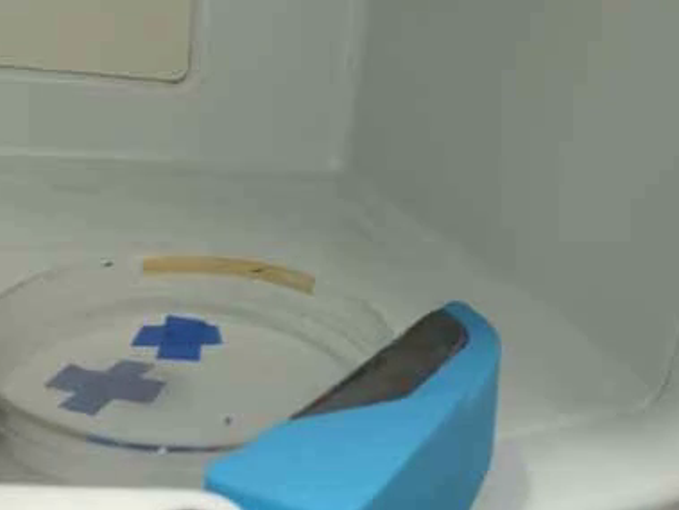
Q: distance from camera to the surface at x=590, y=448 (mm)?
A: Close to 196 millimetres.
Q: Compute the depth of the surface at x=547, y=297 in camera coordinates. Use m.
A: About 0.261 metres.
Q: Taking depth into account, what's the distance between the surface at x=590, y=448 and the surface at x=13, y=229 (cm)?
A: I get 21.3 centimetres.
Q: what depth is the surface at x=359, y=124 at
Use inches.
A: About 15.5 inches.
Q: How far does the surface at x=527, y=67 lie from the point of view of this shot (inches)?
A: Roughly 10.6 inches.
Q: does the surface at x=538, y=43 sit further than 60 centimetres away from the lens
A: no
